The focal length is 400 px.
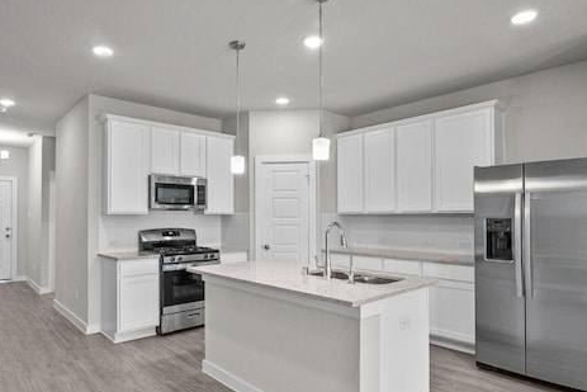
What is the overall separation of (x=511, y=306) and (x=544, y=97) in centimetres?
216

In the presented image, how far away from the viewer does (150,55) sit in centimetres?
356

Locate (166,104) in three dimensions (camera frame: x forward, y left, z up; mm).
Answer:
(5151, 1665, 1189)

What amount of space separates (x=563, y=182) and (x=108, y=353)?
14.3 ft

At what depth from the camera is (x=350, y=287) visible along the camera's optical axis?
2.46m

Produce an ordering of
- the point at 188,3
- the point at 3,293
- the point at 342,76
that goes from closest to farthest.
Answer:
1. the point at 188,3
2. the point at 342,76
3. the point at 3,293

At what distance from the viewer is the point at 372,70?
13.3ft

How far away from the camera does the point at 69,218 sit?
5.18 m

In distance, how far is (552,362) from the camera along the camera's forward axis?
3.18m

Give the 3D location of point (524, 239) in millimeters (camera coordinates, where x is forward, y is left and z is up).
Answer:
(3332, -1880, -356)

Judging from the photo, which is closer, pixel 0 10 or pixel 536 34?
pixel 0 10

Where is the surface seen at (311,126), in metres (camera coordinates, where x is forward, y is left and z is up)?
(5.45, -0.23, 0.94)

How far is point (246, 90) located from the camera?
15.2 ft

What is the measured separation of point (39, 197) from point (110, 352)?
453cm

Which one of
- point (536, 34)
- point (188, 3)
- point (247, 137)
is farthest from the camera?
point (247, 137)

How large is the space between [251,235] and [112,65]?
2.69 m

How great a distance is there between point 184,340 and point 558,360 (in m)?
3.48

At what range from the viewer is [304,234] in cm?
532

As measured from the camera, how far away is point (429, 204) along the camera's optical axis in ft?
15.1

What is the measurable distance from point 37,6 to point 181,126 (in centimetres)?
277

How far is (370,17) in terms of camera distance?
117 inches

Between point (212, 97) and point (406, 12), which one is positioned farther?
point (212, 97)

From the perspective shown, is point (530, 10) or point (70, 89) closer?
point (530, 10)
